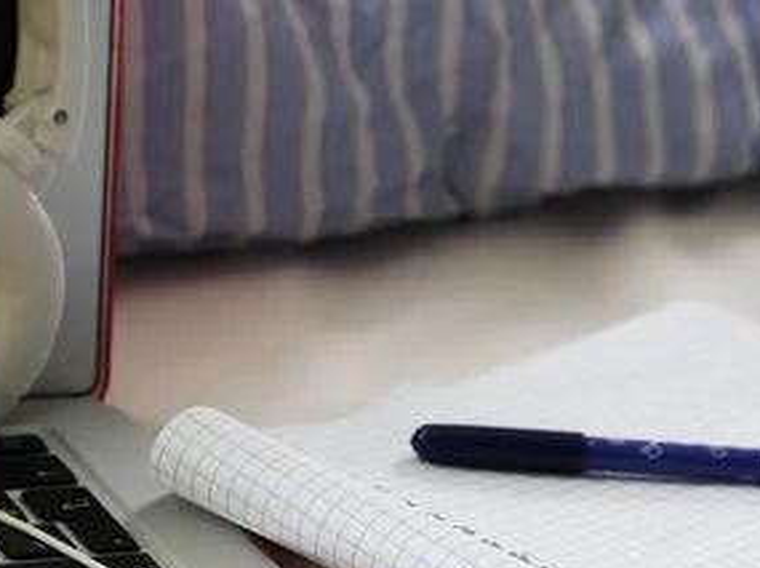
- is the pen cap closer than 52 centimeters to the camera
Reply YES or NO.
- NO.
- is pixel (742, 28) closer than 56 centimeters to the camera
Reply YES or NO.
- NO.
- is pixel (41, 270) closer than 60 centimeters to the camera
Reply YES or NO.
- NO.
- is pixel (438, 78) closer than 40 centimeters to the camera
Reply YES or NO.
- NO.
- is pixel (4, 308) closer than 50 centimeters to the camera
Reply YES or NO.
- NO.
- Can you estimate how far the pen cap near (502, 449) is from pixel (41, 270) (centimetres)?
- 11.5 centimeters.
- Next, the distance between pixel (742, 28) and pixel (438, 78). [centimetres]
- 9.4 centimeters.
